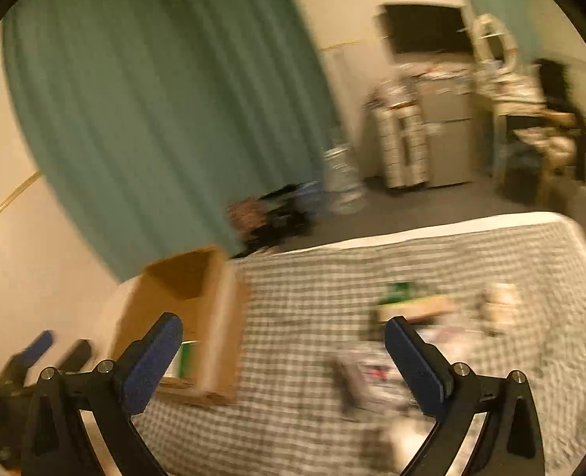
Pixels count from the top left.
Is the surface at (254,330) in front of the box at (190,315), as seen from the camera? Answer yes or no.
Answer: Yes
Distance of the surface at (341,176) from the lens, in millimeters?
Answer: Close to 1531 millimeters.
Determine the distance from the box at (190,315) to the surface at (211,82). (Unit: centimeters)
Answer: It comes to 193.7 centimeters.
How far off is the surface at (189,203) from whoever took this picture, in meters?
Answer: Roughly 1.320 meters.
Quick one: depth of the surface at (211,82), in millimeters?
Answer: I'd estimate 1663 millimeters.
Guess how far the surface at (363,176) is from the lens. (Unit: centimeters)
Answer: Roughly 203.5 centimeters from the viewpoint.
